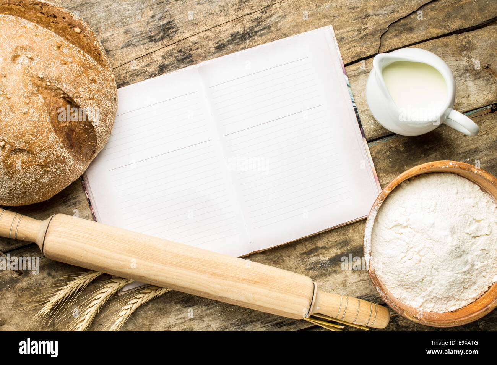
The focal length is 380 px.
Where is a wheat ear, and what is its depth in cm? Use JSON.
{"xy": [64, 294], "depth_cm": 39.2}
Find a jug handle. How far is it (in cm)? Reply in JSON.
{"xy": [462, 123], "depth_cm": 34.7}
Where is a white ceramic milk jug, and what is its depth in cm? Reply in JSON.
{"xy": [414, 94], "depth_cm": 36.3}
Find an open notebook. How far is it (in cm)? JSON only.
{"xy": [238, 151], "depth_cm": 41.6}
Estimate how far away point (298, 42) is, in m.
0.414
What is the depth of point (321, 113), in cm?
41.9
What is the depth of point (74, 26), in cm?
36.9
